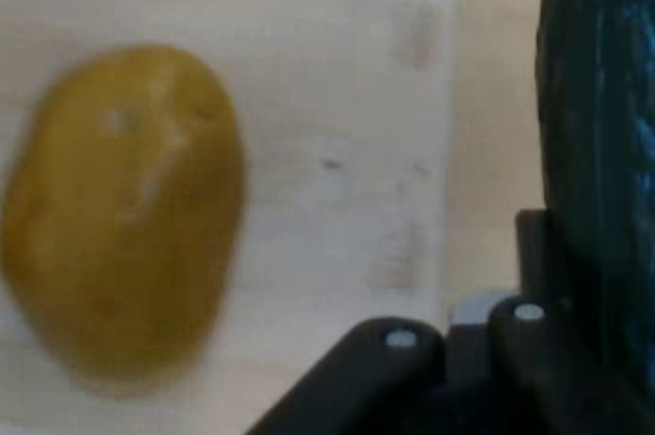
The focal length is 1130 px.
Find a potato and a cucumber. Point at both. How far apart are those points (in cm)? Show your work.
Potato: pixel (121, 205), depth ≈ 29.5 cm
Cucumber: pixel (652, 40), depth ≈ 15.8 cm
Offset across the image ≈ 11.9 cm
Depth offset = 29.5 − 15.8 = 13.7 cm
Total distance = √(offset across the image² + depth offset²) = √(11.9² + 13.7²) = 18.1 cm
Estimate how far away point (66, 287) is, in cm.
29.2
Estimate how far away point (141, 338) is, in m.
0.30
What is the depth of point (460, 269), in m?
0.34
